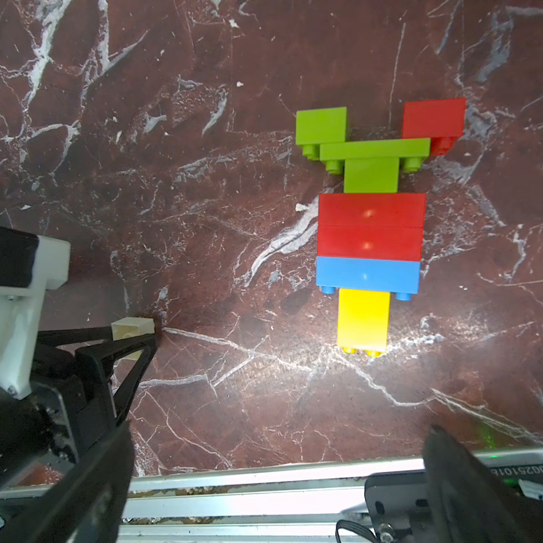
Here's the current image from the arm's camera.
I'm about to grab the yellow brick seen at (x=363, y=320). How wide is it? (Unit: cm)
3.2 cm wide.

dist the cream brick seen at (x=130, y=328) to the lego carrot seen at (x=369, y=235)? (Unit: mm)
About 222 mm.

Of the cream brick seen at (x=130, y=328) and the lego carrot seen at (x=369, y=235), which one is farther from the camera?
Looks like the cream brick.

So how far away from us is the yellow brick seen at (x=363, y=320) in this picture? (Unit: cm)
20.2 cm, roughly.

